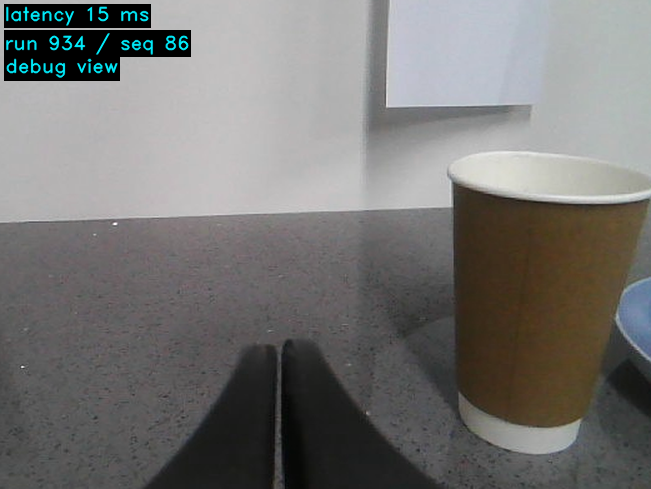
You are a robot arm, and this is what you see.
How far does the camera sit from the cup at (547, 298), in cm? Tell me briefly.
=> Around 26.2 cm.
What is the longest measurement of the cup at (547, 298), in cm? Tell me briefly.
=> Best guess, 14.9 cm.
